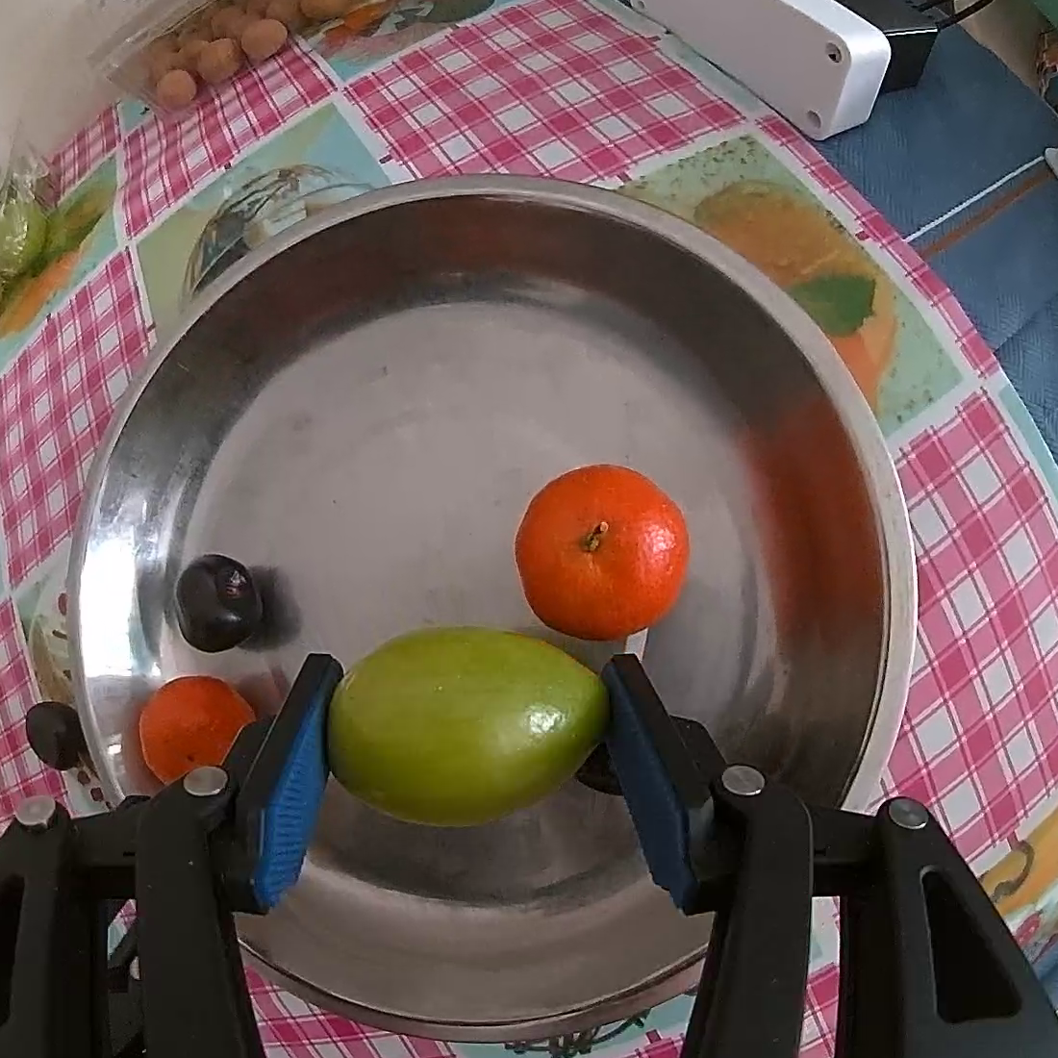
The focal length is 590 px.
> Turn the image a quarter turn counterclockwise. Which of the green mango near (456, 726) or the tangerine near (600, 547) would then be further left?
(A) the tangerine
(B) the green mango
(A)
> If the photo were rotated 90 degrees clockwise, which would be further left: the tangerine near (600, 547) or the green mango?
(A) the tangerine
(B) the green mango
(B)
